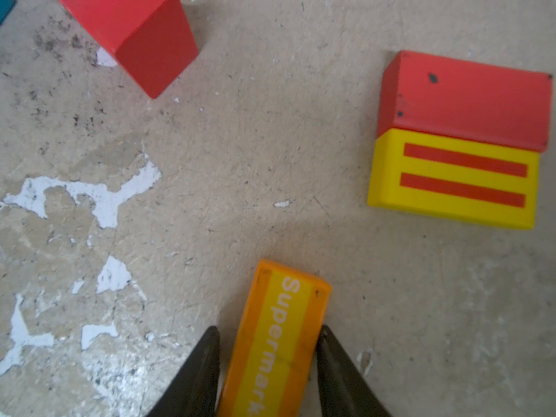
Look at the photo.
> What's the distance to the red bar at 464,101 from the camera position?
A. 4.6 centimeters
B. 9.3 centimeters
B
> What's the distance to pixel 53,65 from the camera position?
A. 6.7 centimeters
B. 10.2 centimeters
B
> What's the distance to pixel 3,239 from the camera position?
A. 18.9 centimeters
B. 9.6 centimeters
B
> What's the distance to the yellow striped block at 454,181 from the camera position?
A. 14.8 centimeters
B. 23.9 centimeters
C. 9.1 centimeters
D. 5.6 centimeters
C
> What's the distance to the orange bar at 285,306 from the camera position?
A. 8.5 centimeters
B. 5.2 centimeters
A
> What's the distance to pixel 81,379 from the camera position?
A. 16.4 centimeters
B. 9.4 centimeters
B
